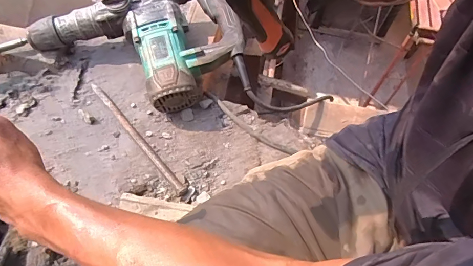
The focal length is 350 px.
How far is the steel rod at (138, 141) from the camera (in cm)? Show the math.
Endpoints: (91, 84), (184, 193)
Actual span ≈ 24.2 cm
Span in pixels = √((184 - 91)² + (193 - 84)²) = 143 px
Distance = focal length × actual span / span in pixels = 350 × 24.2 / 143 = 59.2 cm
